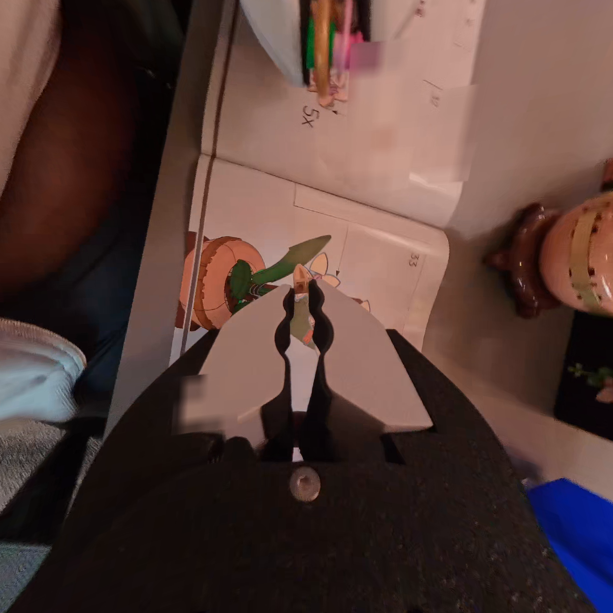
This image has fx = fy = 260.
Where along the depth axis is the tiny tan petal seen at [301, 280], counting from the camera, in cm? 14.7cm.
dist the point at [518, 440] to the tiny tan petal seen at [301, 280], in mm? 267mm.
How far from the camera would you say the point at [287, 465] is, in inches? 2.0in.
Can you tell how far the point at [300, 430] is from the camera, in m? 0.148m.
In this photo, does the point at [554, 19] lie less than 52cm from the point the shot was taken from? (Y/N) Y.
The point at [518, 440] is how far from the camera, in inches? 9.6in.
